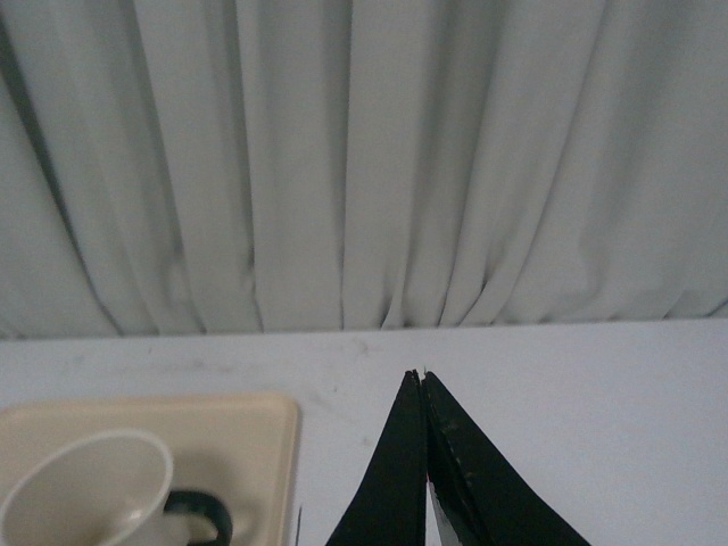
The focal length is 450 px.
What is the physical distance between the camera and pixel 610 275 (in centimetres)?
54.1

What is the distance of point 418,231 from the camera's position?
1.608 ft

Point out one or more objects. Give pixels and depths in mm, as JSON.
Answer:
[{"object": "mug", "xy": [85, 490], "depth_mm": 319}, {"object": "plate", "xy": [246, 438], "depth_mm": 427}]

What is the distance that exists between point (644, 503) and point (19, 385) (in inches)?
24.69

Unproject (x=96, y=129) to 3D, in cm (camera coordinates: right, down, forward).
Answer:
(-23.9, -13.3, 40.0)

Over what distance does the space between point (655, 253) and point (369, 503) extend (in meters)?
0.571

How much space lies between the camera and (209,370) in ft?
1.688

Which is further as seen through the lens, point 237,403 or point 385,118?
point 237,403

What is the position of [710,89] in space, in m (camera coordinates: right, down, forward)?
(0.320, -0.175, 0.415)

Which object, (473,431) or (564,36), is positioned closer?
(473,431)

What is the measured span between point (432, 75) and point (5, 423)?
53.0 centimetres

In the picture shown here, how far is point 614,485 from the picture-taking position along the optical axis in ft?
1.261

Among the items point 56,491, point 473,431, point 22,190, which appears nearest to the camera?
point 473,431

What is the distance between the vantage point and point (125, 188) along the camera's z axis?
0.435m

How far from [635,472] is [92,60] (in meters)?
0.585

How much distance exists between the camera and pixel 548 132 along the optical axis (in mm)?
426

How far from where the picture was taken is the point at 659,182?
46.9cm

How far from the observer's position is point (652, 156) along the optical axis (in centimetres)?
45.3
